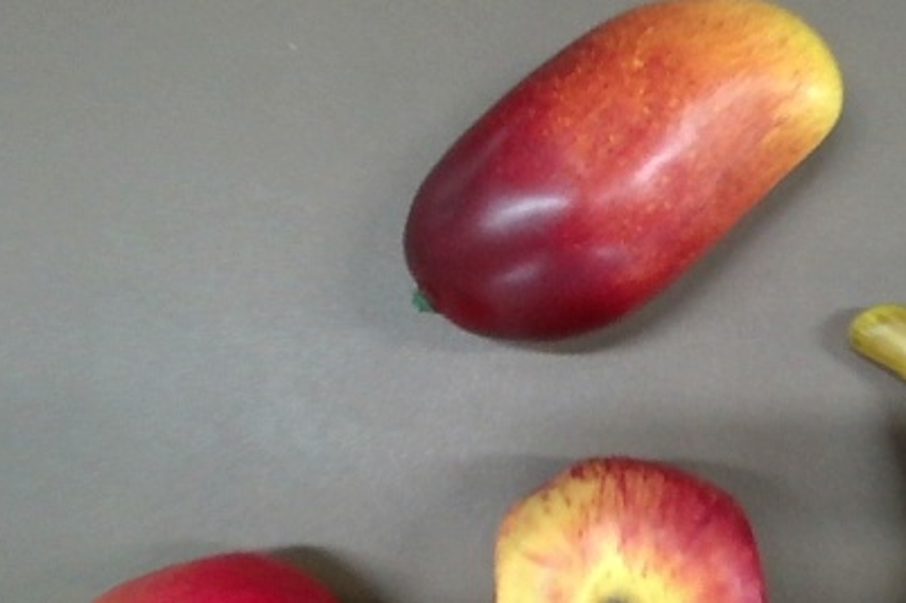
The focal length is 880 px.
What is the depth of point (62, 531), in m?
0.27
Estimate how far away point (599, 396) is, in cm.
25.9
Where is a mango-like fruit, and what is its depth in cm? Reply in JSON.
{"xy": [640, 143], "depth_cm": 20.4}
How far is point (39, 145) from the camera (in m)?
0.27
